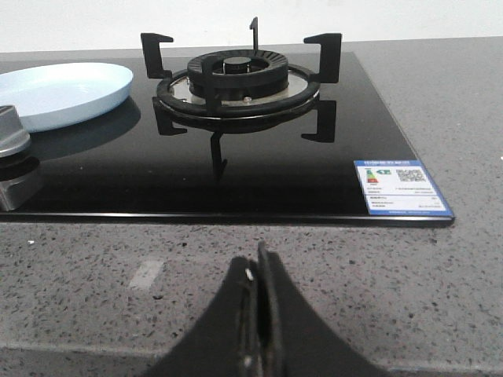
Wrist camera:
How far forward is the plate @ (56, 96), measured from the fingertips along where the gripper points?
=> Measured along the approach axis, the fingertips are short of the plate @ (56, 96) by 34.2 centimetres.
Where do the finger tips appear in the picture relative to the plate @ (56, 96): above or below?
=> The finger tips appear below the plate @ (56, 96) in the picture.
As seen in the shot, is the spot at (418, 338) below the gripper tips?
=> Yes.
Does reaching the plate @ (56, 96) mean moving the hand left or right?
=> Relative to the end effector, the plate @ (56, 96) falls on the left.
